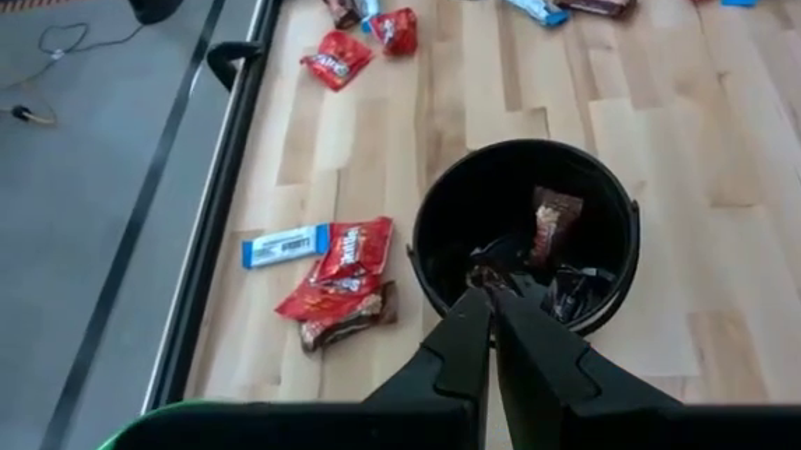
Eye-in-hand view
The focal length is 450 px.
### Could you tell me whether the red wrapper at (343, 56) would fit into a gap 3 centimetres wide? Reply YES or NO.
NO

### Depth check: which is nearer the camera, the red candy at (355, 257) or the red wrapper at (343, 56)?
The red candy

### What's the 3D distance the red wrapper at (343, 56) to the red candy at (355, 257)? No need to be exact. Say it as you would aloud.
Thirty centimetres

